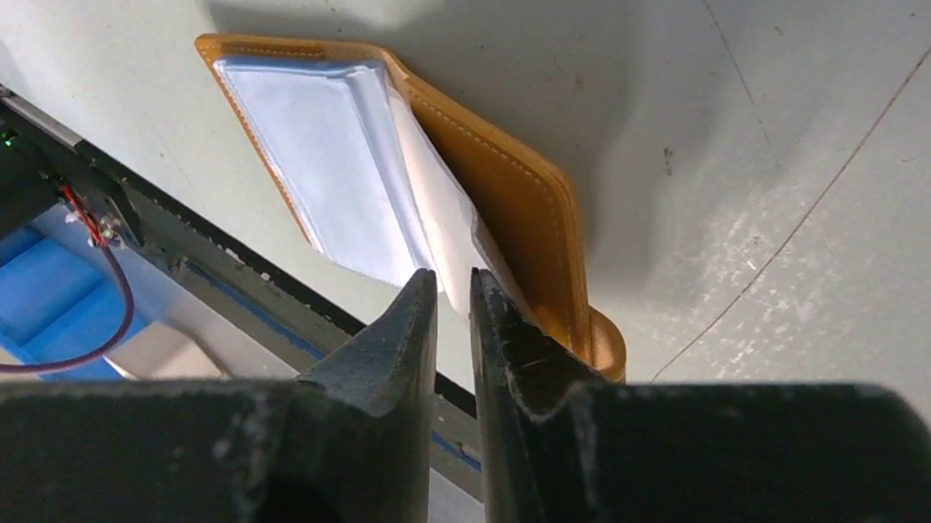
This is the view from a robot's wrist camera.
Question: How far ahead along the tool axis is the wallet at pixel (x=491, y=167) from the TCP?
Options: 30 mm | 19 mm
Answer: 19 mm

